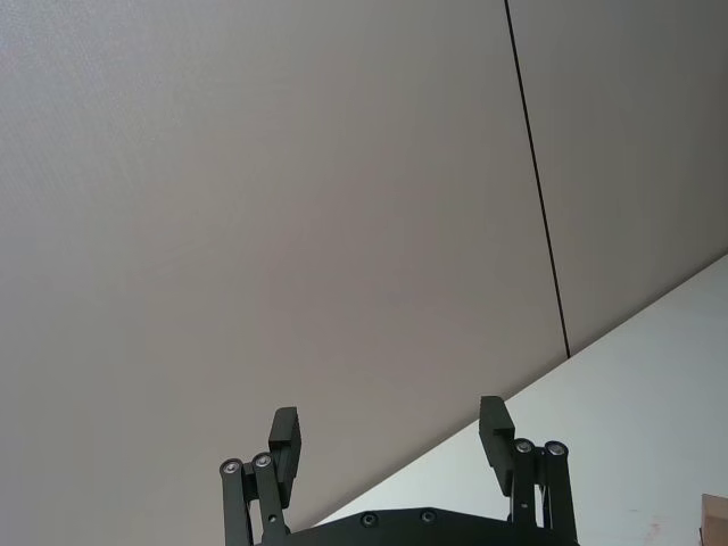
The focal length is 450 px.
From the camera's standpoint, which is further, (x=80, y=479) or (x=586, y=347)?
(x=586, y=347)

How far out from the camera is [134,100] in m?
0.295

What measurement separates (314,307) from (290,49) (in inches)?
7.96

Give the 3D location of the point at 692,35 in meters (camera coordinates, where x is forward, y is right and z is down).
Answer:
(0.552, 0.406, -0.286)

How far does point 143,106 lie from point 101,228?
8.6cm

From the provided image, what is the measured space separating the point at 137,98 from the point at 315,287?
18.6cm

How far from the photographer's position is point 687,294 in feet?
1.904

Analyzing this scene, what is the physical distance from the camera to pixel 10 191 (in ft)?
0.893

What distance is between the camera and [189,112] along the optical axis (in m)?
0.311

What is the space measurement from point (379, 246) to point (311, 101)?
131 mm

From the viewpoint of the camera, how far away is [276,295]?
357 millimetres

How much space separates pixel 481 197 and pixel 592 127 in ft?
0.567

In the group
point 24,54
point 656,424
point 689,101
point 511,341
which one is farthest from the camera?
point 689,101

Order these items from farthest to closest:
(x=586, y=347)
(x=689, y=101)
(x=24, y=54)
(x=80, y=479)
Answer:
(x=689, y=101), (x=586, y=347), (x=80, y=479), (x=24, y=54)

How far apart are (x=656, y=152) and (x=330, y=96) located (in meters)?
0.436

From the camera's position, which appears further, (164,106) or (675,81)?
(675,81)

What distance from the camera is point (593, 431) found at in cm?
40.5

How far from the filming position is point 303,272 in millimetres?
365

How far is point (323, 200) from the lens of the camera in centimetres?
36.5

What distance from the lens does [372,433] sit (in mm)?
415

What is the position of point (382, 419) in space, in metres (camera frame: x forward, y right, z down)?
(0.418, 0.016, 0.143)

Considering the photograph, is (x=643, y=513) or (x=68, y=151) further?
(x=643, y=513)

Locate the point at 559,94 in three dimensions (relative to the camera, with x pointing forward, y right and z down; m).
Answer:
(0.467, 0.202, -0.179)
